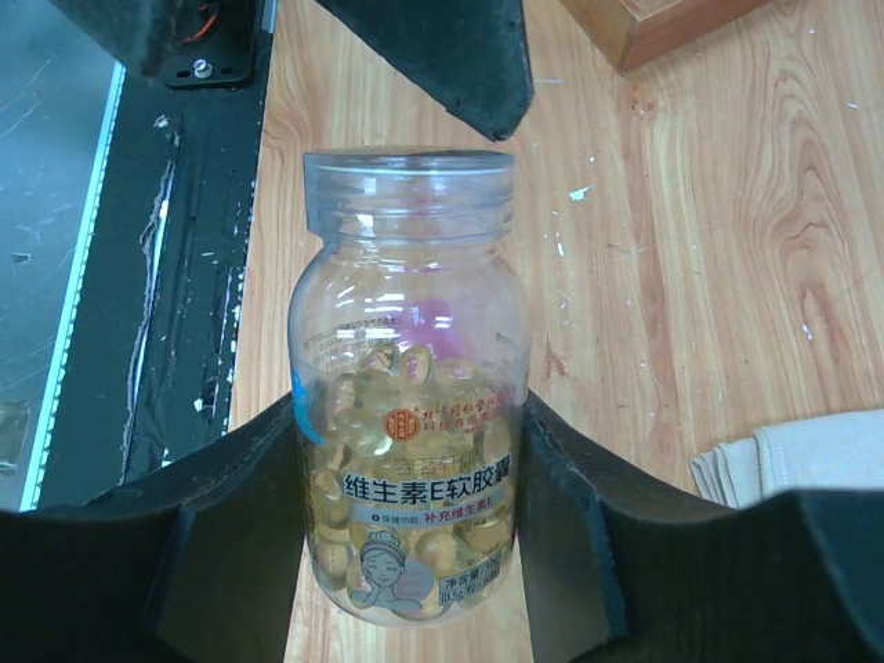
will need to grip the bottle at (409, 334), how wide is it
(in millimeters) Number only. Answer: 46
